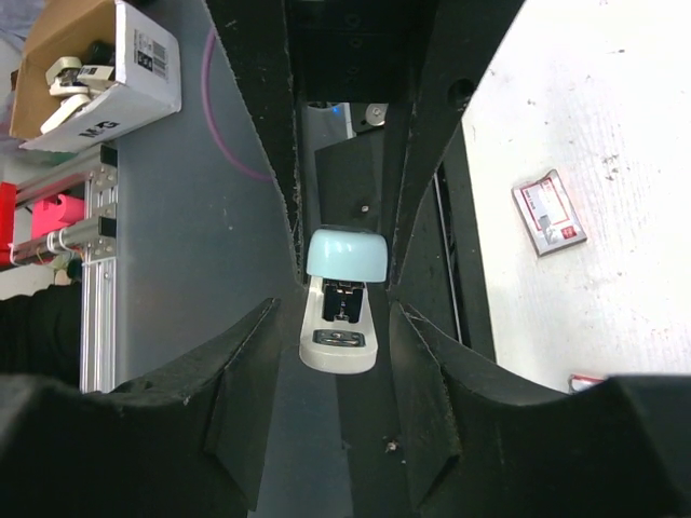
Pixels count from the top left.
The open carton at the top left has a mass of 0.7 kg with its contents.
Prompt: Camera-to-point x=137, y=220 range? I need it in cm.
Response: 64.7

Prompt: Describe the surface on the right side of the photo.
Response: a scuffed white tabletop

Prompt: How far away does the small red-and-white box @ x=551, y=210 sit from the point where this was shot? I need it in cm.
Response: 36.5

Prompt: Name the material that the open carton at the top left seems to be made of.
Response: cardboard

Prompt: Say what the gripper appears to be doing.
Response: holding a small handheld object

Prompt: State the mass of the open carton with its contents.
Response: 0.7 kg

